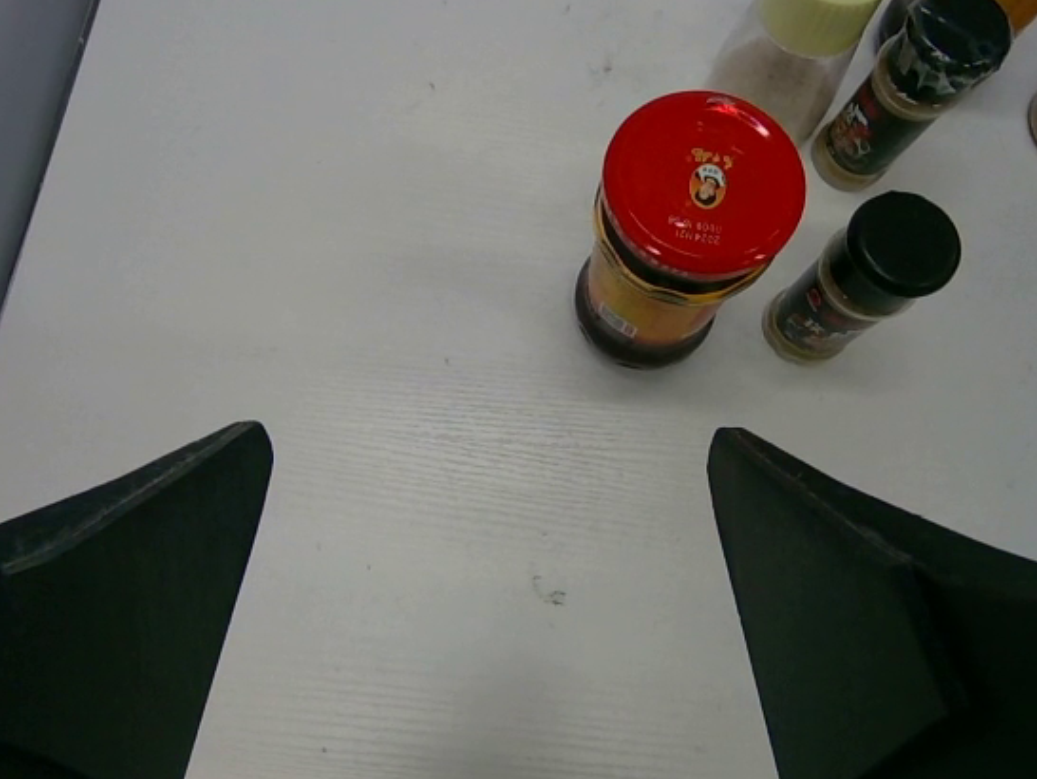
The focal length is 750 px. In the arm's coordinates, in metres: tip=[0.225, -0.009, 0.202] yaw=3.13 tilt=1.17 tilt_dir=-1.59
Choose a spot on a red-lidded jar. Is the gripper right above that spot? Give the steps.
Red-lidded jar: at (703, 183)
Spot straight below the gripper: (501, 515)
Error right in the picture ≈ 0.064 m
Error up in the picture ≈ 0.092 m
Picture right, in the arm's axes = (cos(yaw), sin(yaw)) = (cos(3.13), sin(3.13)) = (-1.000, 0.012)
Picture up, in the arm's axes = (-sin(yaw), cos(yaw)) = (-0.012, -1.000)
Move = error right × picture right + error up × picture up = 0.064 × (-1.000, 0.012) + 0.092 × (-0.012, -1.000) = (-0.065, -0.091) m
Target = tip + move = (0.225, -0.009) + (-0.065, -0.091) = (0.160, -0.100) m
Length of the move = √((-0.065)² + (-0.091)²) = 0.112 m
Lined up (within 0.02 m)? 0.112 ≥ 0.02, so no
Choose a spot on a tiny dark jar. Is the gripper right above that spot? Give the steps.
Tiny dark jar: at (897, 249)
Spot straight below the gripper: (501, 515)
Error right in the picture ≈ 0.141 m
Error up in the picture ≈ 0.085 m
Picture right, in the arm's axes = (cos(yaw), sin(yaw)) = (cos(3.13), sin(3.13)) = (-1.000, 0.012)
Picture up, in the arm's axes = (-sin(yaw), cos(yaw)) = (-0.012, -1.000)
Move = error right × picture right + error up × picture up = 0.141 × (-1.000, 0.012) + 0.085 × (-0.012, -1.000) = (-0.142, -0.083) m
Target = tip + move = (0.225, -0.009) + (-0.142, -0.083) = (0.083, -0.092) m
Length of the move = √((-0.142)² + (-0.083)²) = 0.164 m
Lined up (within 0.02 m)? 0.164 ≥ 0.02, so no
